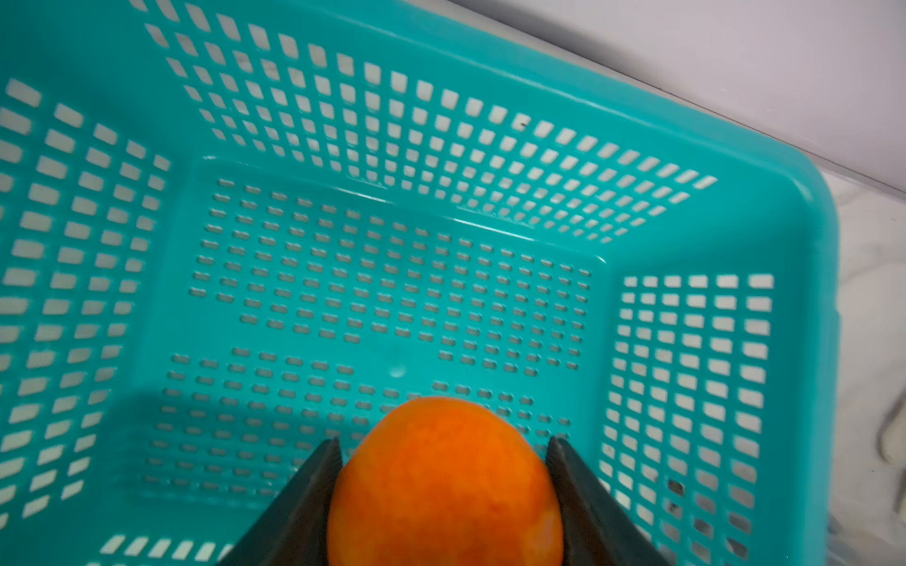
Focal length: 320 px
**What three-part shift, in the hand's frame, reaches the teal basket near (803, 235)?**
Shift 16.6 cm right, 3.9 cm up and 7.5 cm forward.

**Give me the fingertip distance to the orange ball near (444, 495).**
Around 2.6 cm, I'd say.

